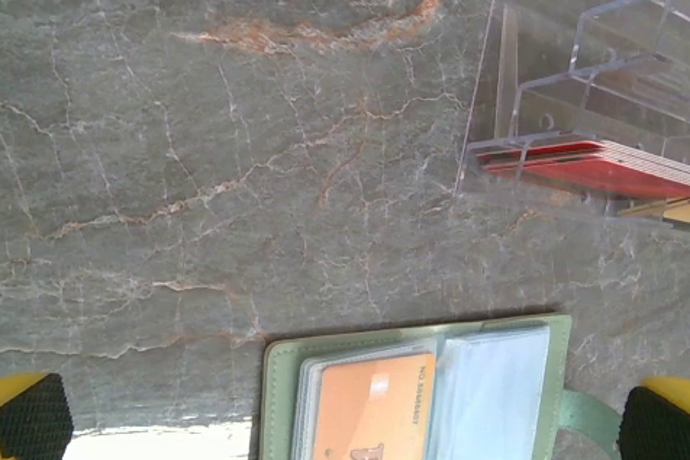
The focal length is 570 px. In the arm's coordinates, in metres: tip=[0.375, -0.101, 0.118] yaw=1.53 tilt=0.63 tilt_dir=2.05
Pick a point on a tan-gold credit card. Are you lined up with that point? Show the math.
Tan-gold credit card: at (371, 420)
Going straight down, the gripper lands at: (173, 257)
Error right in the image ≈ 0.069 m
Error up in the image ≈ -0.073 m
Image right, in the arm's axes = (cos(yaw), sin(yaw)) = (cos(1.53), sin(1.53)) = (0.041, 0.999)
Image up, in the arm's axes = (-sin(yaw), cos(yaw)) = (-0.999, 0.041)
Move = error right * image right + error up * image up = 0.069 * (0.041, 0.999) + (-0.073) * (-0.999, 0.041) = (0.076, 0.066) m
Target = tip + move = (0.375, -0.101) + (0.076, 0.066) = (0.451, -0.035) m
Length of the move = sqrt(0.076^2 + 0.066^2) = 0.101 m
Lined up (within 0.02 m)? 0.101 >= 0.02, so no
